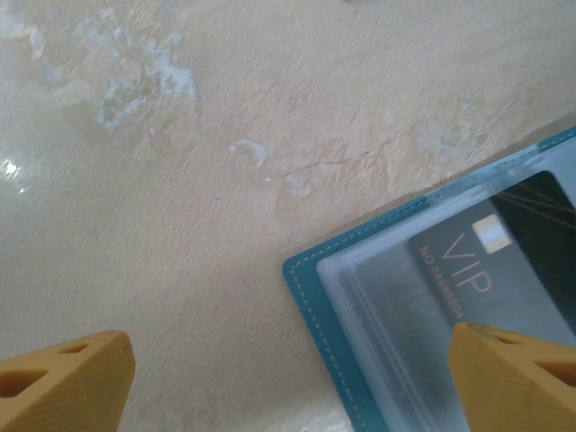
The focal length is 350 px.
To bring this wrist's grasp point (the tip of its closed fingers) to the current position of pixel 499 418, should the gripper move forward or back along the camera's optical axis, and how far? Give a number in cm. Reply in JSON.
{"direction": "back", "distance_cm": 2.2}

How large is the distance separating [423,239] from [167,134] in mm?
103

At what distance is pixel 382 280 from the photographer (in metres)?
0.119

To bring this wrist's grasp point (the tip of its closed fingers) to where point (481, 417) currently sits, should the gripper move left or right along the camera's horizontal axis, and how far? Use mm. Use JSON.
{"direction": "right", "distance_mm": 44}

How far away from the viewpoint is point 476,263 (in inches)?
4.45

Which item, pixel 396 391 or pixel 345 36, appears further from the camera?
pixel 345 36

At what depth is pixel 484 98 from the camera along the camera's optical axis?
132mm

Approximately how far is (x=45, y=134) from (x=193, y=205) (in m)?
0.069

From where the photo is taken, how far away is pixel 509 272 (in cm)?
11.1

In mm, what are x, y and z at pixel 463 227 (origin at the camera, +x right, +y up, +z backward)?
(59, -4, -116)

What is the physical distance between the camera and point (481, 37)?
135 millimetres

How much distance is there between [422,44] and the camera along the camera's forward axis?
0.136 m

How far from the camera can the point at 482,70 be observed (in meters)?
0.133

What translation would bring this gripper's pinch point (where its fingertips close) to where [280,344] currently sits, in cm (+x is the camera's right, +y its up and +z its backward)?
(-0.2, -1.3, -3.3)

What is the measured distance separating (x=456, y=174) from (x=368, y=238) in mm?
42

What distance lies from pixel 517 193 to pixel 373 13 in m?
0.088

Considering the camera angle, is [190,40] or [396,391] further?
[190,40]

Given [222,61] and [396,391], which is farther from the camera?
[222,61]

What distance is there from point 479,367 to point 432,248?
4.6 cm

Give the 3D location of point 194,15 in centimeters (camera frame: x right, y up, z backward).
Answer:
(-3.7, 8.1, -14.3)

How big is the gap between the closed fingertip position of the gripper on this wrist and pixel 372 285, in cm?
4.0

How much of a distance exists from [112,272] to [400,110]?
0.415ft

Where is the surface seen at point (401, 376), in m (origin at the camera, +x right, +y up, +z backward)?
(0.040, -0.055, -0.118)

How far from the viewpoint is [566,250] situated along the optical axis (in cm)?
11.1

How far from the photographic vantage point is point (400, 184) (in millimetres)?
131
